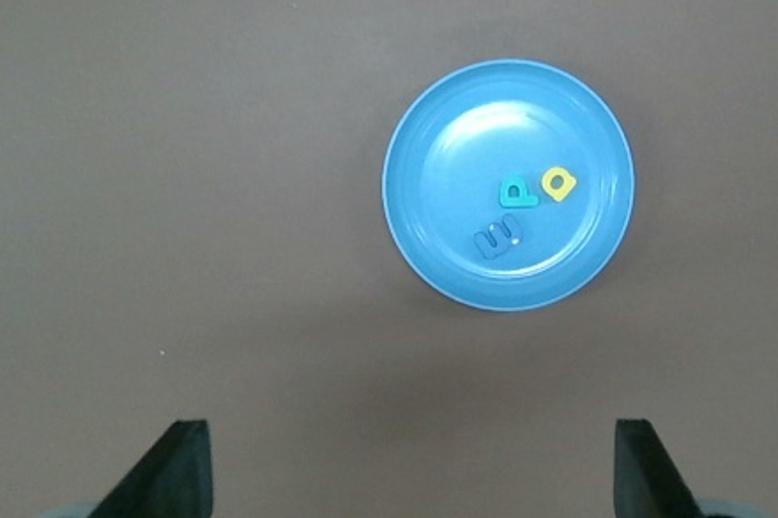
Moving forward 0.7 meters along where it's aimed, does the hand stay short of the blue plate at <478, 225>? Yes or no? No
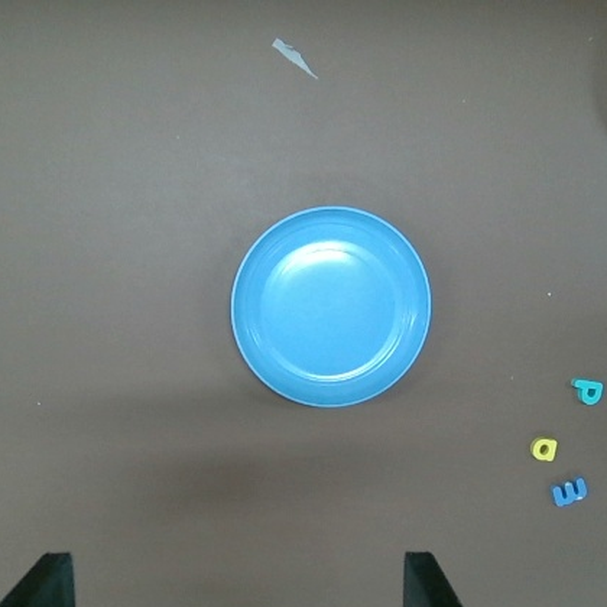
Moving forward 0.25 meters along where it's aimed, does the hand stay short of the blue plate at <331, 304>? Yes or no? Yes
